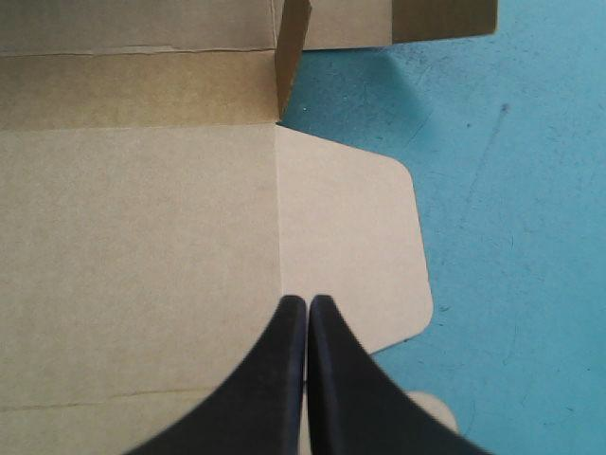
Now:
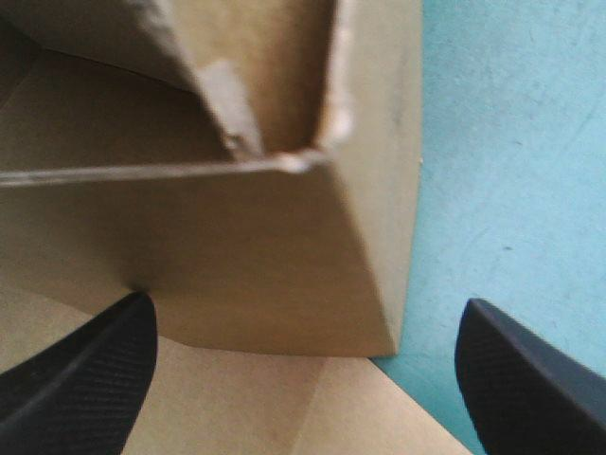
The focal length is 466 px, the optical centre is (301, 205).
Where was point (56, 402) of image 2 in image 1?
on the gripper
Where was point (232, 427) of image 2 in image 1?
[187, 307]
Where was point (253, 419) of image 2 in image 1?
[202, 301]
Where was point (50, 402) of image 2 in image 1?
on the gripper
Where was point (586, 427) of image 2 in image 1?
on the gripper
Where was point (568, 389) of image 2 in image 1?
on the gripper
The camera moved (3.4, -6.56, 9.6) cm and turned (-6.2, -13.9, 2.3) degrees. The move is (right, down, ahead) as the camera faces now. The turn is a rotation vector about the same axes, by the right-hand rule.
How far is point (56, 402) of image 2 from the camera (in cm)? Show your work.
Match in image 1: it moves with the camera, so can't triangulate
Depth by eye ≈ 7.6 cm
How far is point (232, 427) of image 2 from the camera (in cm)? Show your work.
Match in image 1: (187, 307)
Lens distortion: small
Without the rotation = (187, 307) rotated by (6.2, 13.9, -2.3) degrees = (306, 255)
Shift in y = 255 - 427 = -172 px
Pixels from centre = 255 - 205 = 50 px
Depth = (focal length * move down - pixels from centre * move ahead) / shift = (466 * (-6.56) - 50 * 9.6) / (-172) = (-3056.96 - 480) / (-172) = -3536.96 / (-172) = 20.6 cm
